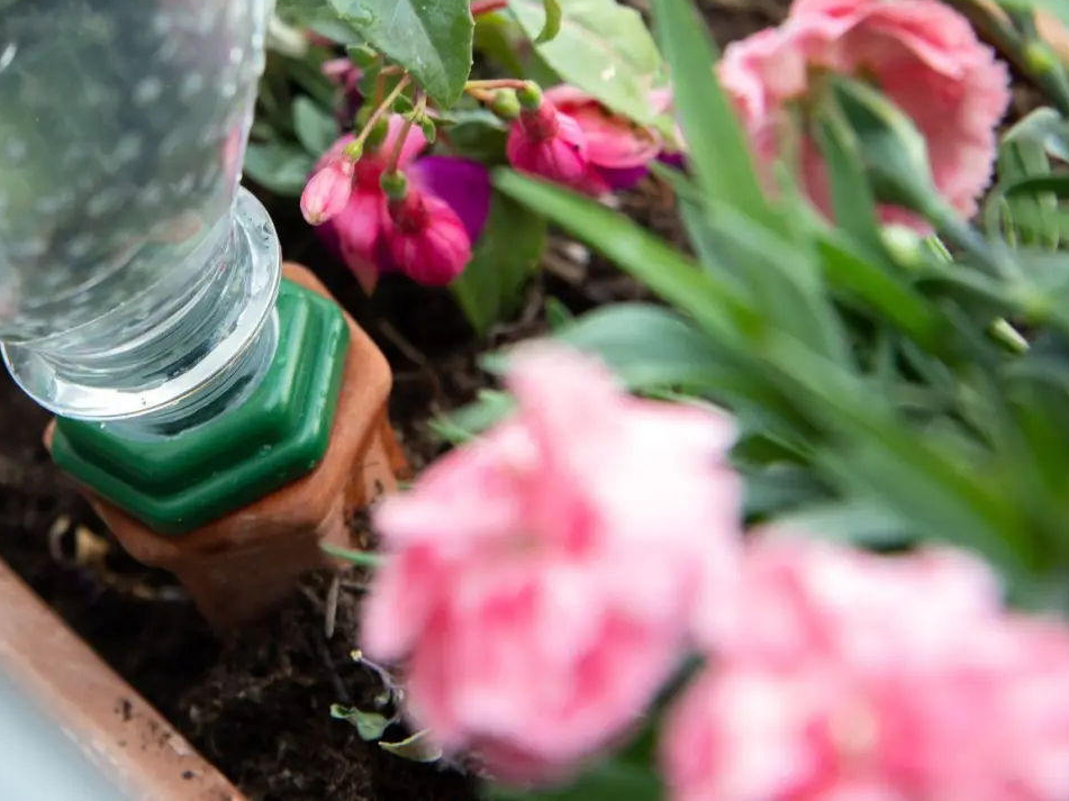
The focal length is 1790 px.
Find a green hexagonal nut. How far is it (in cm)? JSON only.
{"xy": [229, 436], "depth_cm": 20.6}
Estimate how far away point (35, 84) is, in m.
0.156
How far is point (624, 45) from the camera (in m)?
0.227
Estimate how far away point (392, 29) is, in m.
0.186
